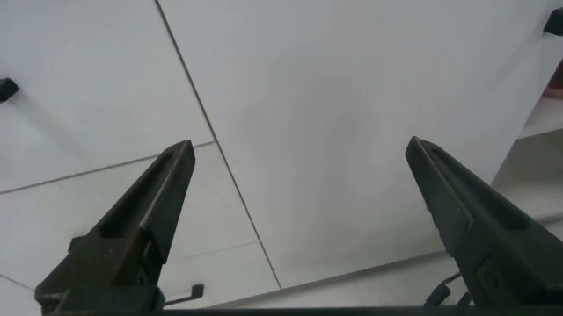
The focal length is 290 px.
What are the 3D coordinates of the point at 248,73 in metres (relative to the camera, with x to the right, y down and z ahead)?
(-0.031, -0.077, 0.257)

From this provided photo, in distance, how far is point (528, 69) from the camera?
0.32 m

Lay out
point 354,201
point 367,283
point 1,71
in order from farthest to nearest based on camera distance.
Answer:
point 367,283
point 354,201
point 1,71

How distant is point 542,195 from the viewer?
2.188 ft

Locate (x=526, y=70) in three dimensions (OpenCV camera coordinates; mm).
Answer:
(272, -100, 322)

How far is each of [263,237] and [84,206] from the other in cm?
24.7

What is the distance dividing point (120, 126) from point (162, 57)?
0.285 feet

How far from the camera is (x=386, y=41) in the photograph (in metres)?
0.26

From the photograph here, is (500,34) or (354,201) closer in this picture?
(500,34)

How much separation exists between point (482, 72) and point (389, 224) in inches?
11.36

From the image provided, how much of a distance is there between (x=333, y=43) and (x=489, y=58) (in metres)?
0.18

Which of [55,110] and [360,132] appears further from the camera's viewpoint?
[360,132]

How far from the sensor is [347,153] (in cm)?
35.7

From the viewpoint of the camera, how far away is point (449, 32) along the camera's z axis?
0.880ft

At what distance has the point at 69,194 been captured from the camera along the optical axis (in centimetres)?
32.9

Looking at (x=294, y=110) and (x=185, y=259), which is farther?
(x=185, y=259)

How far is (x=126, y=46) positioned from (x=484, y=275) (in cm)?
26.1

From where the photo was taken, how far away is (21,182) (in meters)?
0.31

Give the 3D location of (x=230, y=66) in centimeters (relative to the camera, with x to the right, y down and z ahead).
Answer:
(-4.5, -8.1, 25.0)

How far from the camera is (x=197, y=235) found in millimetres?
425

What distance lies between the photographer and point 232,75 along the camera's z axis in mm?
256

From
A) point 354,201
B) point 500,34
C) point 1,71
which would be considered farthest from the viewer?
point 354,201

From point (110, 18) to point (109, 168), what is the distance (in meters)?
0.16
